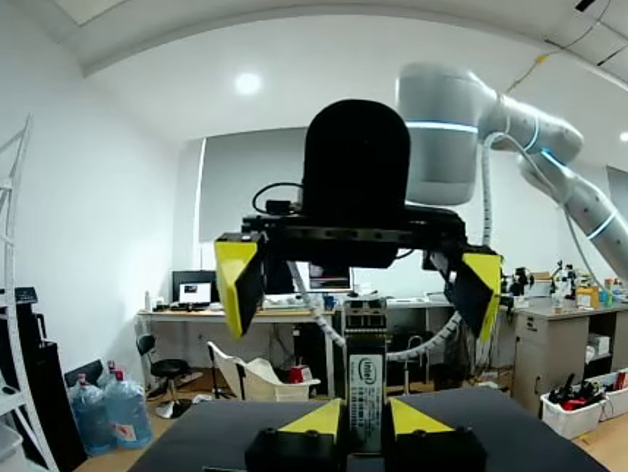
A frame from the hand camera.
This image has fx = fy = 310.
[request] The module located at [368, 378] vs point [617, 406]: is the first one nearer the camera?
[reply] Yes
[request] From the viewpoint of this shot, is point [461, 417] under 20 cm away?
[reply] No
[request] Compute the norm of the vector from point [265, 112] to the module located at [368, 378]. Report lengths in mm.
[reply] 3069 mm
